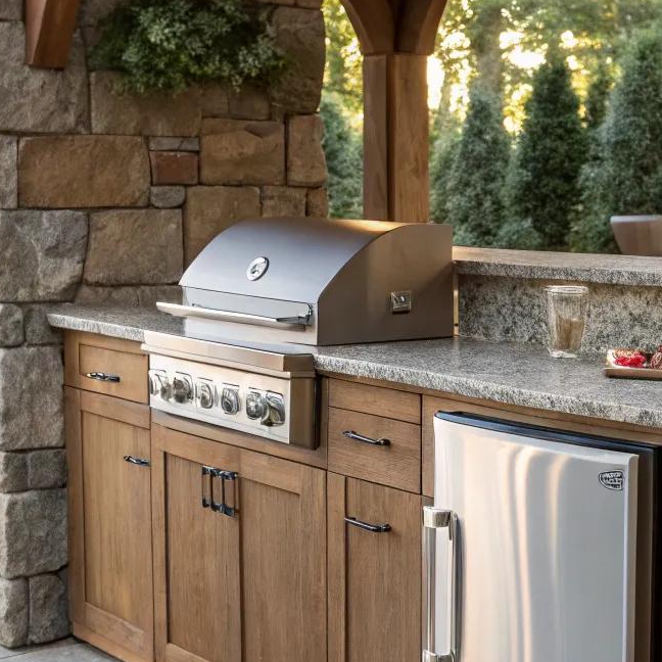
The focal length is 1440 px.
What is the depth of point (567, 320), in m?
3.041
